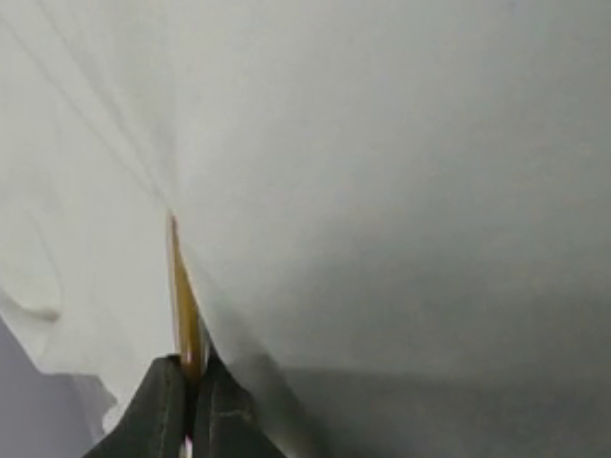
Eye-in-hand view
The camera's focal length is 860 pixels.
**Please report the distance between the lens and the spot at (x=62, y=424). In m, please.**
~0.555 m

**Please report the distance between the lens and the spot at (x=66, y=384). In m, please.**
~0.553 m

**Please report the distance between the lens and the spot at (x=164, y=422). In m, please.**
~0.108 m

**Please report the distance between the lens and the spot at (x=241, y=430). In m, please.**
~0.105 m

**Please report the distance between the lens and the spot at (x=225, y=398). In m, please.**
~0.120 m

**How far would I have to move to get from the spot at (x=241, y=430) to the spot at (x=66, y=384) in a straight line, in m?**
~0.479 m

